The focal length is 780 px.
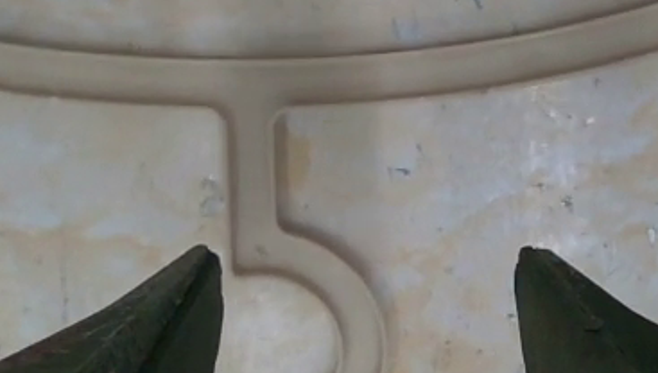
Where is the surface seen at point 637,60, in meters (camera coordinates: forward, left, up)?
(0.229, -0.094, 0.039)

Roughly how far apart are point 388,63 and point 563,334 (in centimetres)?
13.4

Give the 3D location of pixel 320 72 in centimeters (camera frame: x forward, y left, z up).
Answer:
(23.3, 0.2, 3.4)

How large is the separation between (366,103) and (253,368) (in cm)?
9.3

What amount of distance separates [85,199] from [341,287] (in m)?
0.083

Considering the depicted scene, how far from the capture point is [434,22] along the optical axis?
0.751 feet

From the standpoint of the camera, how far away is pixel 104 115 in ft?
0.777

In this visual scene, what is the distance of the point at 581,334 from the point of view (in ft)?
0.335

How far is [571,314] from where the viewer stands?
0.356 feet

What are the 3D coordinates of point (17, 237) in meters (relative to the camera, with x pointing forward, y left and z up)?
(0.246, 0.094, -0.015)

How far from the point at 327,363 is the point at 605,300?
0.504 feet

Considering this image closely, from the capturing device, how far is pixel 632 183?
23.8 cm

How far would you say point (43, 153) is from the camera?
0.240 metres

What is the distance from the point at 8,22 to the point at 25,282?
3.11 inches

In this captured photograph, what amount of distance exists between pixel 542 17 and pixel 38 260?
6.74 inches

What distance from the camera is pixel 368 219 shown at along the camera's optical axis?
242 millimetres

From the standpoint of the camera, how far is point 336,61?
0.232 meters

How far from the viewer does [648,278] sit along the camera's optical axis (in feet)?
0.804
